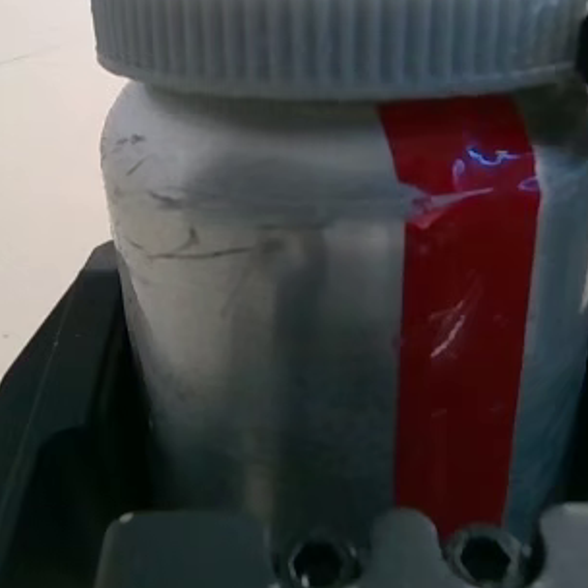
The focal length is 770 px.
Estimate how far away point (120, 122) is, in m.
0.079
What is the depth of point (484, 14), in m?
0.063
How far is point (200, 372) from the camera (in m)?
0.078
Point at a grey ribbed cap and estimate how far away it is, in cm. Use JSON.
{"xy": [354, 4], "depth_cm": 6.2}
